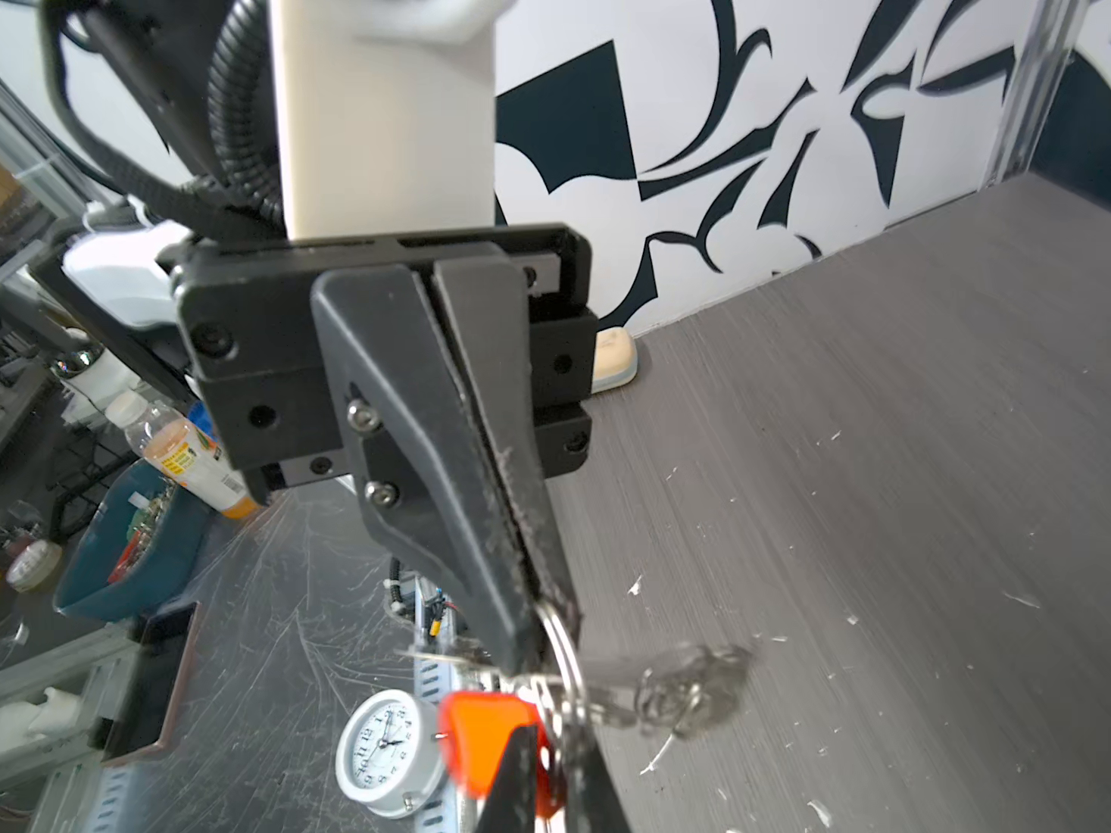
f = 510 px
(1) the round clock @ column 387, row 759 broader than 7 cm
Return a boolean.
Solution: true
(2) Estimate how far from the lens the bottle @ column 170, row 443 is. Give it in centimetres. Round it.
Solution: 63 cm
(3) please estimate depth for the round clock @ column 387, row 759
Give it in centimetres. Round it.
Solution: 42 cm
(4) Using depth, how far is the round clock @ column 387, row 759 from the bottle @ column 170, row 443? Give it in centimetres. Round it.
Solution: 47 cm
